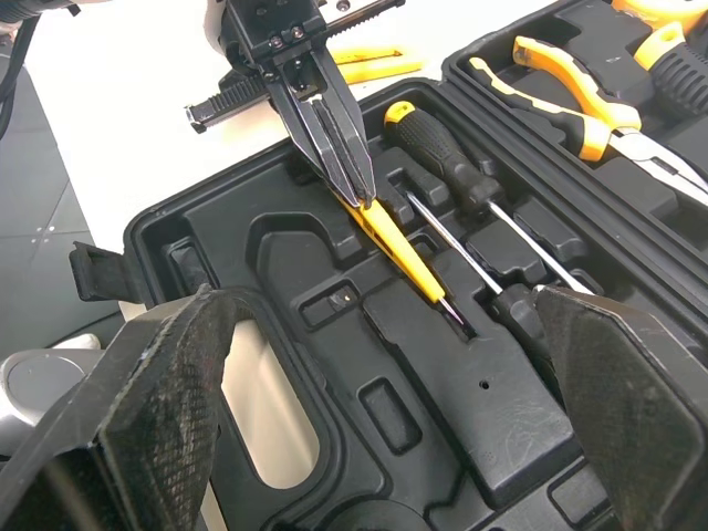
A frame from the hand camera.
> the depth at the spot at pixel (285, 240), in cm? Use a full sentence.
Relative to the camera, the spot at pixel (285, 240) sits at a depth of 22.2 centimetres.
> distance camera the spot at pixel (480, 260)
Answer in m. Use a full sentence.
In this image, the depth of the spot at pixel (480, 260) is roughly 0.192 metres.
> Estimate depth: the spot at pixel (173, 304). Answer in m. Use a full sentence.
The spot at pixel (173, 304) sits 0.079 metres from the camera.
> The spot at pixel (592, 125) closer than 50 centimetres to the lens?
yep
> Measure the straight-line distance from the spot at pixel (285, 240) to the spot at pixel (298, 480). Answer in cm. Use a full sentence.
Going straight from the spot at pixel (285, 240) to the spot at pixel (298, 480) covers 11.1 centimetres.
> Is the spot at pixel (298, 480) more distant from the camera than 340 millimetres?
nope
